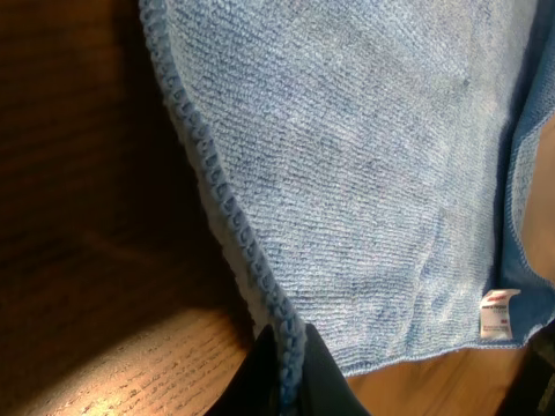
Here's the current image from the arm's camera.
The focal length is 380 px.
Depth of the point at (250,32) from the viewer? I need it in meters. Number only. 0.098
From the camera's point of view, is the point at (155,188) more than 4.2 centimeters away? yep
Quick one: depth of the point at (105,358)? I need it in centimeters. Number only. 9.0
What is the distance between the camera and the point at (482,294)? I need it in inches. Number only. 9.1
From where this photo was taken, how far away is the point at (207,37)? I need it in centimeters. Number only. 9.1
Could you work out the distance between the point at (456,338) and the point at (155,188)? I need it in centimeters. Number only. 19.9
